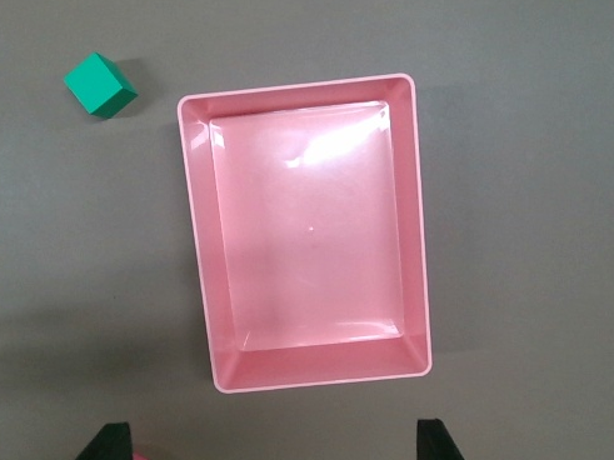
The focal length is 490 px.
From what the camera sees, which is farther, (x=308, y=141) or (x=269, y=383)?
(x=308, y=141)

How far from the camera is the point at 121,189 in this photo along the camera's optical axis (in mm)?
606

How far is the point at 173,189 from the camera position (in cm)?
60.5

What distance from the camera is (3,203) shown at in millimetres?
610

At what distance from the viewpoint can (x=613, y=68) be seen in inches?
22.74

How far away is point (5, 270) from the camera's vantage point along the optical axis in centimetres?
62.1

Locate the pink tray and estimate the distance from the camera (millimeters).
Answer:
(417, 224), 519 millimeters

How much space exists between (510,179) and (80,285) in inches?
22.06

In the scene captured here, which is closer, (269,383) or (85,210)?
(269,383)

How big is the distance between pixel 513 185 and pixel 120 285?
51.1 cm

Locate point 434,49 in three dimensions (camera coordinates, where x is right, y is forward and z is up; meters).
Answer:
(0.151, 0.579, 0.213)

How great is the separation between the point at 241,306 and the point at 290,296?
6.4 centimetres

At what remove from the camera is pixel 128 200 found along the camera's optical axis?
60.7 centimetres

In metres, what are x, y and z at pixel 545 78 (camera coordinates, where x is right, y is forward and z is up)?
(0.285, 0.581, 0.181)

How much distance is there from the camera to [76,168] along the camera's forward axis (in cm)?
60.4

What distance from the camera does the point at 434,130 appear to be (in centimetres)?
59.0

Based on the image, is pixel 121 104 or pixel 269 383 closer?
pixel 269 383

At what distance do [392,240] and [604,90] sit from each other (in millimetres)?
309
